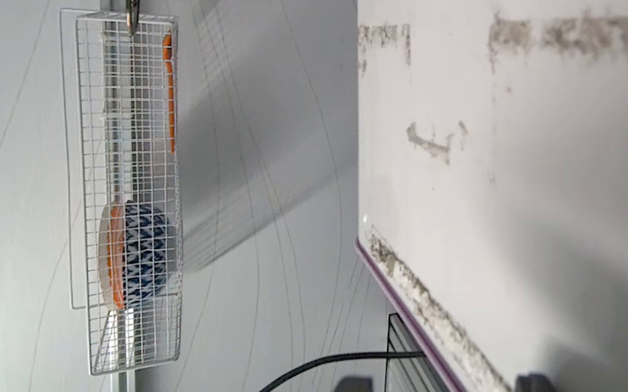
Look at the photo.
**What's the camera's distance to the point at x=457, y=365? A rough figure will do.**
5 inches

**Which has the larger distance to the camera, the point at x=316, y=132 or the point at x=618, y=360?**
The point at x=316, y=132

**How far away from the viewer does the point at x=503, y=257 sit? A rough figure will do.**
4 inches

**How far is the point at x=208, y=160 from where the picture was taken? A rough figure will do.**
31 inches

